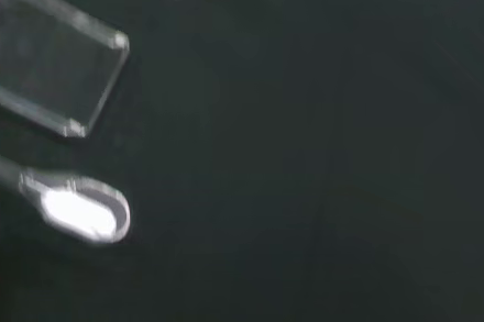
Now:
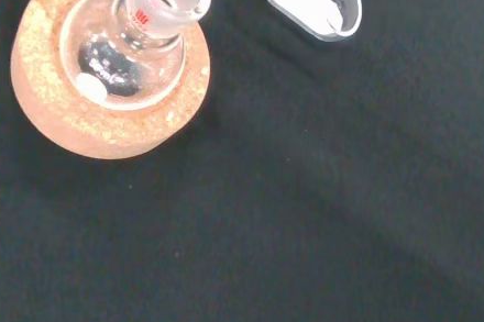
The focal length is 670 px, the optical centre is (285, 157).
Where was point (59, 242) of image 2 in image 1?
out of view
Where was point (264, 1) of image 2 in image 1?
[41, 221]
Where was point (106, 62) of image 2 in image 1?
out of view
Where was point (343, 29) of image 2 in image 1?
[115, 232]
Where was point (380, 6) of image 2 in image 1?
[153, 205]
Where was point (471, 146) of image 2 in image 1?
[242, 310]
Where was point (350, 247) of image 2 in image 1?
out of view
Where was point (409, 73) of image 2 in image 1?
[182, 256]
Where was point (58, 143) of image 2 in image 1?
out of view
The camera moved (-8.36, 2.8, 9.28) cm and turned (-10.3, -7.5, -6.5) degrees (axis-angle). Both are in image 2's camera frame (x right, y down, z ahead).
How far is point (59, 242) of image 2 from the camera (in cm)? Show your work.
In image 1: out of view, so can't triangulate
Depth by eye ≈ 27.8 cm
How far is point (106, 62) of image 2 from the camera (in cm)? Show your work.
In image 1: out of view, so can't triangulate
Depth by eye ≈ 26.3 cm
